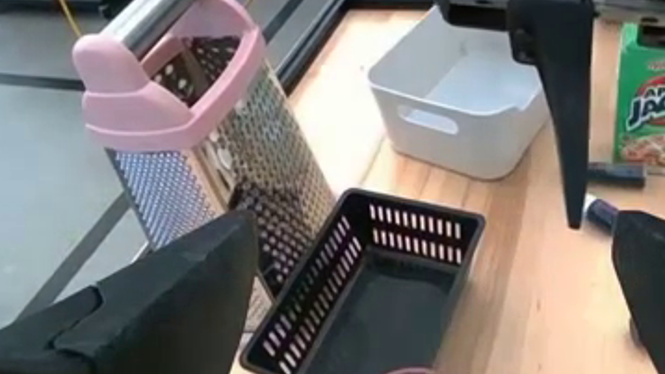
depth to the spot at (x=47, y=88) ... 8 feet
the spot at (x=621, y=320)–the spot at (x=93, y=207) distance ... 6 feet
closer: the spot at (x=621, y=320) or the spot at (x=110, y=12) ... The spot at (x=621, y=320)
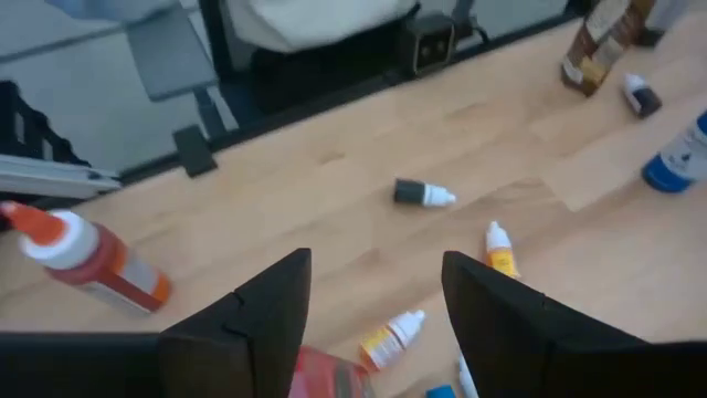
depth to the spot at (x=550, y=253) ... 1 foot
the spot at (x=692, y=215)–the spot at (x=542, y=302) distance ... 1 foot
closer: the spot at (x=692, y=215) or the spot at (x=428, y=69) ... The spot at (x=692, y=215)
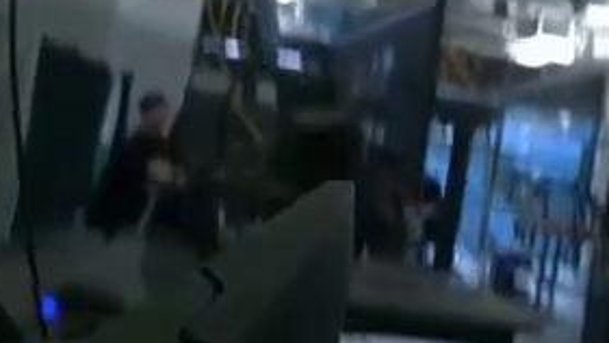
depth to the spot at (x=590, y=263) ... 16 feet
the spot at (x=293, y=291)–the spot at (x=484, y=289) distance ... 5 feet
closer: the spot at (x=447, y=311) or the spot at (x=50, y=85) ... The spot at (x=447, y=311)
